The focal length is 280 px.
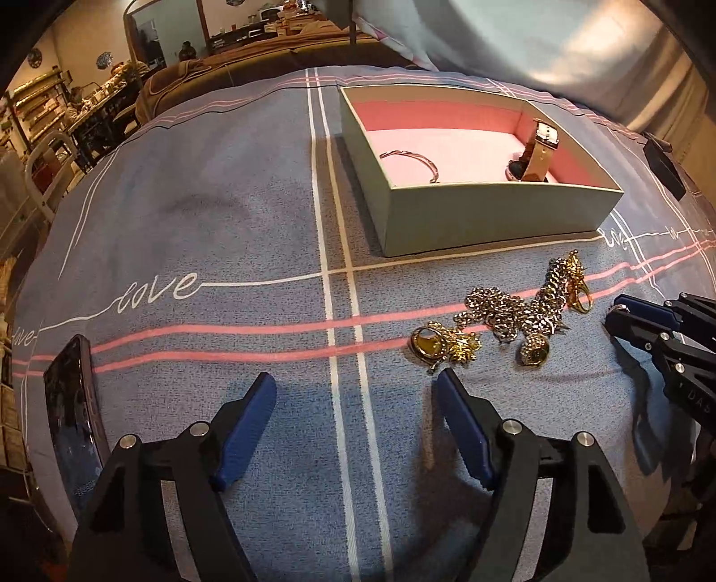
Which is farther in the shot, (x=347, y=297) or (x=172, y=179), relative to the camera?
(x=172, y=179)

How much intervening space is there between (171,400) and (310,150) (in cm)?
21.0

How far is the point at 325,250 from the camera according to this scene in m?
0.156

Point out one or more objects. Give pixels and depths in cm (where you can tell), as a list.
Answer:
- thin bangle (412,159)
- pale green box (492,215): 13.2 cm
- gold ring (581,300)
- dark phone (72,411)
- strap watch (539,151): 14.8 cm

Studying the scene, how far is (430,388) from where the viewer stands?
0.119 m

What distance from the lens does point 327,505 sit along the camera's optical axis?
0.090m

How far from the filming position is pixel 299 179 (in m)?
0.186

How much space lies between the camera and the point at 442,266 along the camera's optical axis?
0.148m

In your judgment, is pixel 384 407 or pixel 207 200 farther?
pixel 207 200

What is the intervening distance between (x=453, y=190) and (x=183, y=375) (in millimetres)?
158

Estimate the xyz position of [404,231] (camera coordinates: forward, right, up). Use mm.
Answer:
(133, 23, 35)

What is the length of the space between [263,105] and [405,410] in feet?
1.125

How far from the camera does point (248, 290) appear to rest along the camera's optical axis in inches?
5.63

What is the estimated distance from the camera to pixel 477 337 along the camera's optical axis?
0.130 meters

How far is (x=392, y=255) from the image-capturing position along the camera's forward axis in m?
0.151

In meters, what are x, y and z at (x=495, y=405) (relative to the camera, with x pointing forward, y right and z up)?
(0.113, 0.066, -0.050)

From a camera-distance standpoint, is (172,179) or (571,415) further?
(172,179)

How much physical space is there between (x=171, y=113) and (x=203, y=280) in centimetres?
35.7
